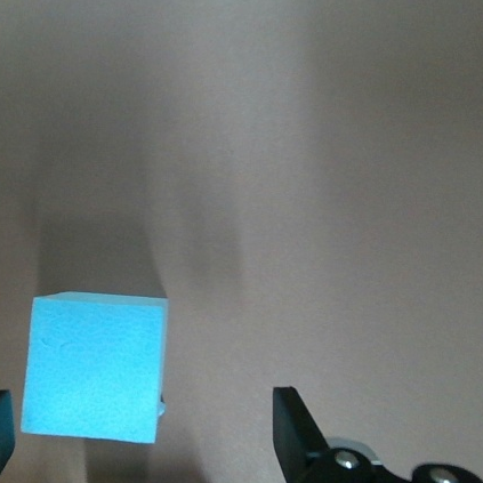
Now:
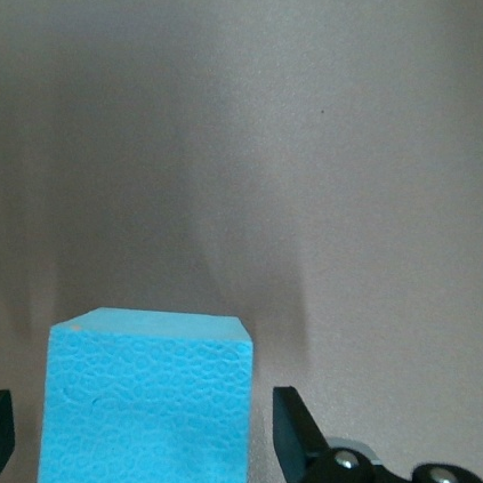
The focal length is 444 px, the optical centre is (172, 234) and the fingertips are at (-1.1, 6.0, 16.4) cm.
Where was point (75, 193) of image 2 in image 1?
[53, 196]
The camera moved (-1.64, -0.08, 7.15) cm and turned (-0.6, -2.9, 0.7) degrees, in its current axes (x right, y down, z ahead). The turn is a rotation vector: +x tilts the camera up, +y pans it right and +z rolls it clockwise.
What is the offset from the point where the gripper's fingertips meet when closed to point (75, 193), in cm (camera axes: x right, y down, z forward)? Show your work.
In image 1: (53, 196)
Lens distortion: small
Corrected for the turn = (53, 196) rotated by (0.6, 2.9, -0.7) degrees = (76, 193)
Parallax in x = 76 - 75 = 1 px, too small to triangulate
Depth by eye ≈ 19.5 cm
Right of the camera = (x - centre x) * depth / focal length = (75 - 172) * 19.5 / 444 = -4.3 cm
Down from the camera = (y - centre y) * depth / focal length = (193 - 234) * 19.5 / 444 = -1.8 cm
From the fingertips = (right, down, depth) - fingertips = (-4.3, -1.8, 19.5) - (-1.1, 6.0, 16.4) = (-3.2, -7.8, 3.1) cm
Between the fingers? no
